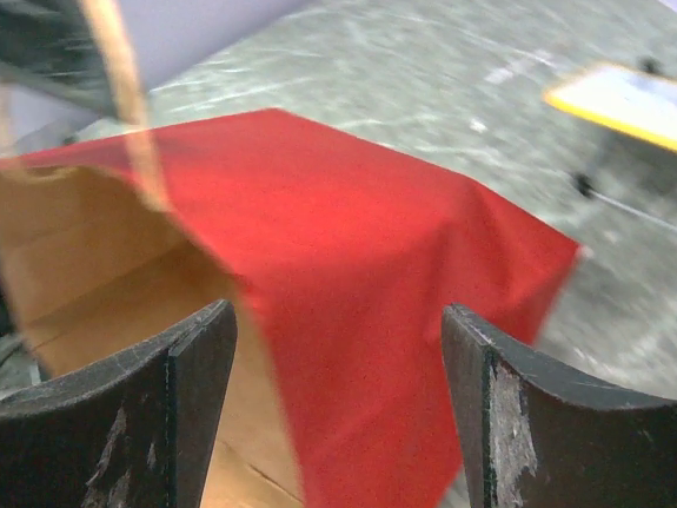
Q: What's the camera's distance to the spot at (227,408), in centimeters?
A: 36.2 cm
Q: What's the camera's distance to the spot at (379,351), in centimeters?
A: 20.8 cm
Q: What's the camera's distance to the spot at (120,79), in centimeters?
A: 16.6 cm
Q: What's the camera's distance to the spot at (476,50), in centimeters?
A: 55.0 cm
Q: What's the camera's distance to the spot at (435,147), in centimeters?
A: 50.3 cm
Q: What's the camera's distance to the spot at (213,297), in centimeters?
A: 43.0 cm
